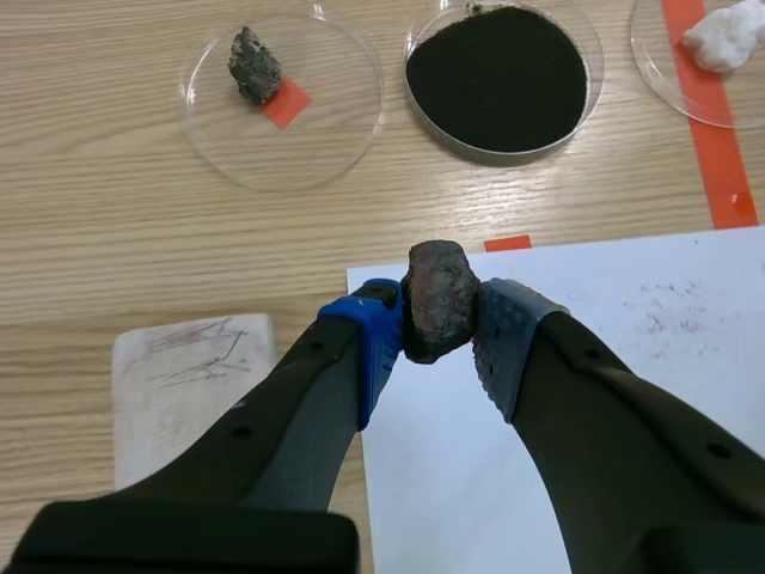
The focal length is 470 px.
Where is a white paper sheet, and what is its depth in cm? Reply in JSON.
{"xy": [460, 505], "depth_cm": 18.3}
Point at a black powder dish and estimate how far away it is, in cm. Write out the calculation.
Pixel: (503, 84)
Opposite edges: (408, 83), (600, 83)
Span in pixels = 600 - 408 = 192 px
Real span ≈ 9.0 cm
Depth = focal length * real span / span in pixels = 470 * 9.0 / 192 = 22.0 cm
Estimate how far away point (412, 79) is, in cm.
21.4
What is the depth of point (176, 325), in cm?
18.1
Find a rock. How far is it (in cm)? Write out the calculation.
Pixel: (439, 284)
Opposite edges: (441, 240), (441, 355)
Span in pixels = 355 - 240 = 115 px
Real span ≈ 3.2 cm
Depth = focal length * real span / span in pixels = 470 * 3.2 / 115 = 13.1 cm
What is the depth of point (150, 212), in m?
0.204
